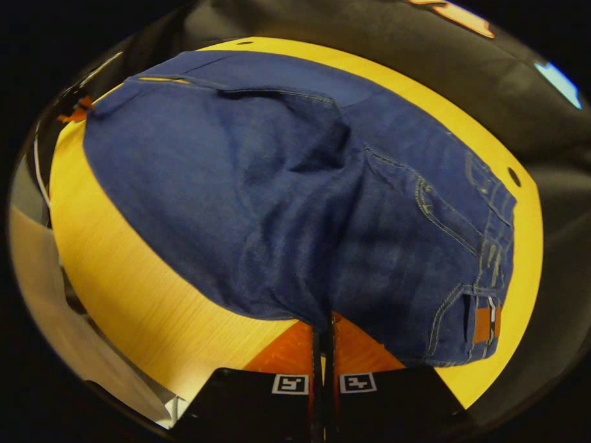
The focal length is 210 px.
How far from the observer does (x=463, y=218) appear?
182 mm

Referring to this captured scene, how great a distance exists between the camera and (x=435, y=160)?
0.696 ft

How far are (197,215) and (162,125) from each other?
0.557ft

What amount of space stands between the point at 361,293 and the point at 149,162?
10.48 inches

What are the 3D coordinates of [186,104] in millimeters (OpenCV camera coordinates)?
(-160, -188, 219)

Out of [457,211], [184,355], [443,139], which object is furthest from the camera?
[443,139]

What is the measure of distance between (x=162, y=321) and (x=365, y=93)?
1.289ft

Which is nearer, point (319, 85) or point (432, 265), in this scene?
point (432, 265)

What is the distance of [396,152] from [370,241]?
0.127 m

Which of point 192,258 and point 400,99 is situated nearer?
point 192,258

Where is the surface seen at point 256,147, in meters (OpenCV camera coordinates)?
(-0.039, -0.081, 0.190)

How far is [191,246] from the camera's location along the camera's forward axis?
162 millimetres

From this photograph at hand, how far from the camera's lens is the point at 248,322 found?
145 mm

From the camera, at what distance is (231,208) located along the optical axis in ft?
0.567

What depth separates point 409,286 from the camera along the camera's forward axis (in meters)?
0.152

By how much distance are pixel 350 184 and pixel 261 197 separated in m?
0.081

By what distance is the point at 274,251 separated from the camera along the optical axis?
0.526 ft

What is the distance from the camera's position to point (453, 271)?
157 mm

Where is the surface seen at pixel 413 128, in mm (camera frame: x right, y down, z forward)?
(157, -150, 228)

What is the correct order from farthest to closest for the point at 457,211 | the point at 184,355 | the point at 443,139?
the point at 443,139
the point at 457,211
the point at 184,355

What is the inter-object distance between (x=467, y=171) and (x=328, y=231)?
24.4 centimetres

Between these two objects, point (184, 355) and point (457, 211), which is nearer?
point (184, 355)

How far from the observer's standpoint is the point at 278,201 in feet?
0.577
